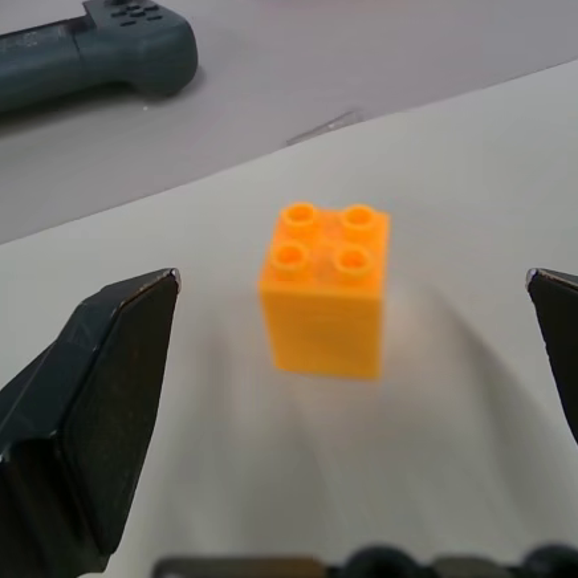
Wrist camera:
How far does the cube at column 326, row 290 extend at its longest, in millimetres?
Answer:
Approximately 45 mm.
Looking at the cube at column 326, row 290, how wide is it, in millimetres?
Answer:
Approximately 31 mm.
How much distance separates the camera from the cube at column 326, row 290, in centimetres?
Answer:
Approximately 12.7 cm.
